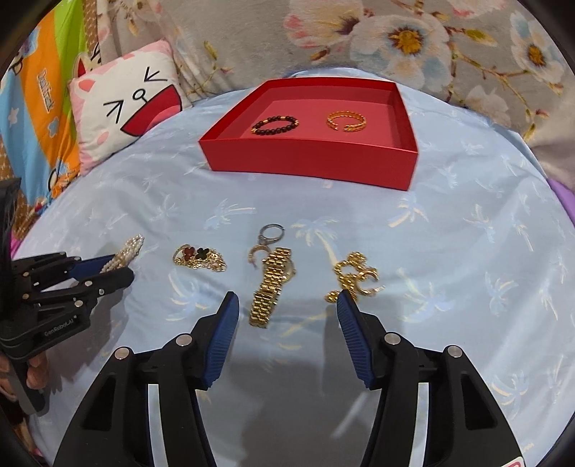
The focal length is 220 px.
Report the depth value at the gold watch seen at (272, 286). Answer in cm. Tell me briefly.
It's 15.1 cm away.
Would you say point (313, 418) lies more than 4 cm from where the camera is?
yep
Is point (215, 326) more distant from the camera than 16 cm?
nope
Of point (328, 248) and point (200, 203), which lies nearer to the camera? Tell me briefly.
Looks like point (328, 248).
